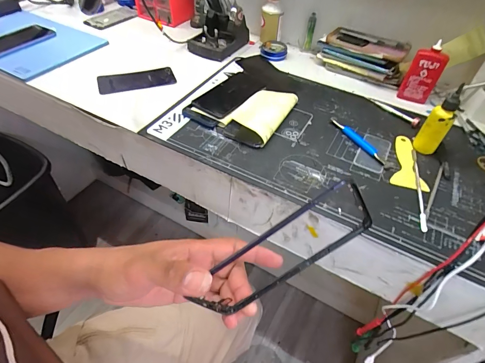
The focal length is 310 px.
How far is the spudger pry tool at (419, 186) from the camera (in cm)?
46.6
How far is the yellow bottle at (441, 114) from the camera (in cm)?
48.9
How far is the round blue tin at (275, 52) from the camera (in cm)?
73.6
